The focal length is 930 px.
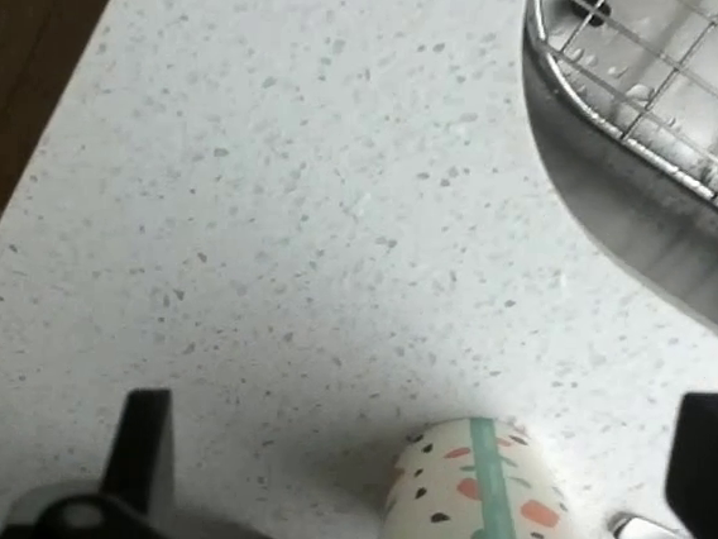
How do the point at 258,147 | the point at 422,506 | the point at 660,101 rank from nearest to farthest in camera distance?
1. the point at 422,506
2. the point at 258,147
3. the point at 660,101

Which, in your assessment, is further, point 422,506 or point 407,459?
point 407,459

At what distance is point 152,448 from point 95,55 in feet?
0.670

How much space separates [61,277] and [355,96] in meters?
0.125

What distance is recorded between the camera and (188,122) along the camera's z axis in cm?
30.9

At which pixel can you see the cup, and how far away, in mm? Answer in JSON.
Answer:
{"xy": [479, 504], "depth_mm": 275}

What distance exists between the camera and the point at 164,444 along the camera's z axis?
137 mm

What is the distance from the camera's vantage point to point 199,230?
0.322 metres

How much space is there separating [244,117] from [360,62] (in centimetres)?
4.1

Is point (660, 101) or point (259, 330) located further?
point (660, 101)

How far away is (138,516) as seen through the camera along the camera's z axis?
11.4 centimetres

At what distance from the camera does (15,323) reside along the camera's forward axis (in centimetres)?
33.8

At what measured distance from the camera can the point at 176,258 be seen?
326mm

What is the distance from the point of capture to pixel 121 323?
0.336 meters

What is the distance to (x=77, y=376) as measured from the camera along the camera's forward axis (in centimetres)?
34.5

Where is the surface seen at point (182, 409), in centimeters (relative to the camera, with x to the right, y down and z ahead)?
(-6.7, 5.3, 34.7)

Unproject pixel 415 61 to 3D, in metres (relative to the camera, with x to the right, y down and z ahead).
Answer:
(0.017, -0.065, 0.300)

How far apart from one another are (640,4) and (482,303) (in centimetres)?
25.1
